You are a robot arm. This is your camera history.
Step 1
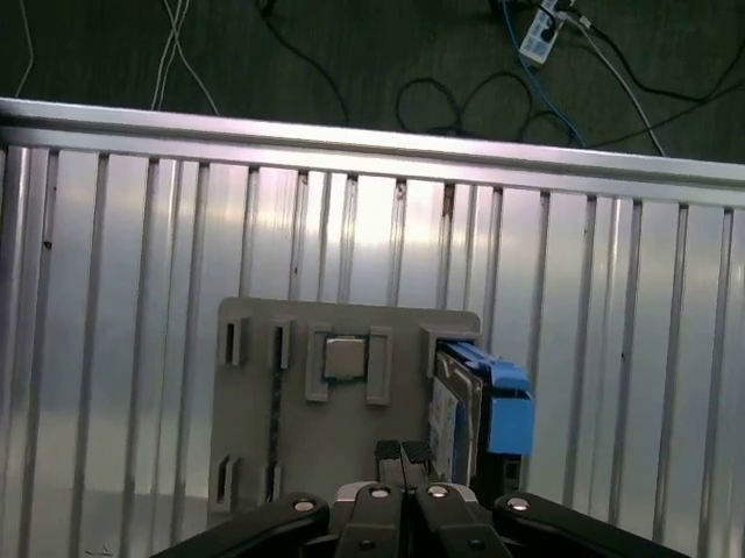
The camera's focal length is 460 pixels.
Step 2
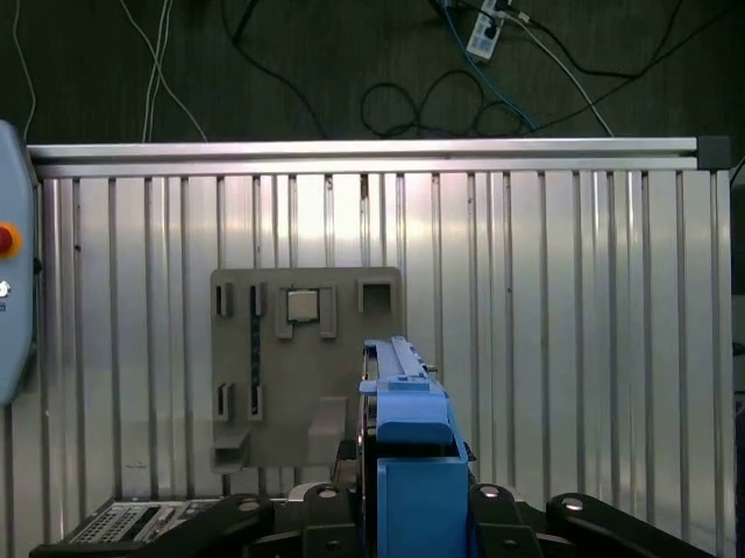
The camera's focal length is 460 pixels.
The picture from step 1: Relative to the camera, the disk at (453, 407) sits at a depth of 27.2 centimetres.
